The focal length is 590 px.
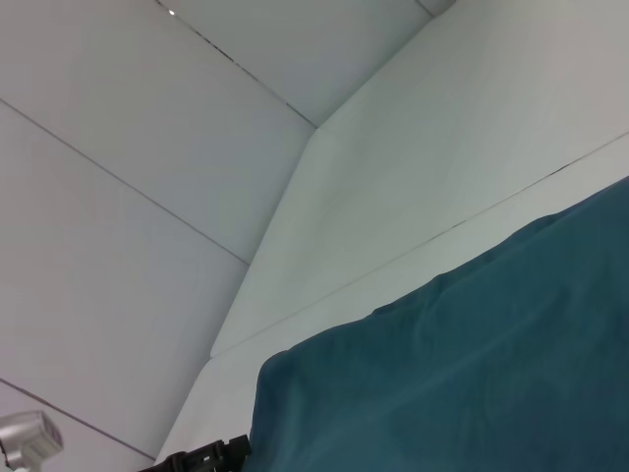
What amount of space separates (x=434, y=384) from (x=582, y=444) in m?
0.135

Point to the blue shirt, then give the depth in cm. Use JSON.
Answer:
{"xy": [473, 375], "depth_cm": 40.8}

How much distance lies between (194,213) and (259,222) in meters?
0.138

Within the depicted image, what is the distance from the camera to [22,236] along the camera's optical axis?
0.951 m

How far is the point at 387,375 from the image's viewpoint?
1.637 ft

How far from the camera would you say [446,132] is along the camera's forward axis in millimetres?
710

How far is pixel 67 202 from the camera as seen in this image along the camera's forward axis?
1008mm

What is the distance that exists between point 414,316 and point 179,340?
0.612 meters

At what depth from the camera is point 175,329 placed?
1.031 metres

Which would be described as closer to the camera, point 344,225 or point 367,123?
point 344,225

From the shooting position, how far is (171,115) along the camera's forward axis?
1.164m

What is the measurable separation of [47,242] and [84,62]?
35.3 centimetres

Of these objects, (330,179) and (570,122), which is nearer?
(570,122)

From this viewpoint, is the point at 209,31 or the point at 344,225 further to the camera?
the point at 209,31

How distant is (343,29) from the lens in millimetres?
1123

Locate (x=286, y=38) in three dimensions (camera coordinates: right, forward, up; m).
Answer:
(-0.066, 1.176, 0.393)

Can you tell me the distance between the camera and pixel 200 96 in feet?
3.972

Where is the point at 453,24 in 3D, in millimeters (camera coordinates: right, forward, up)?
(211, 951, 340)
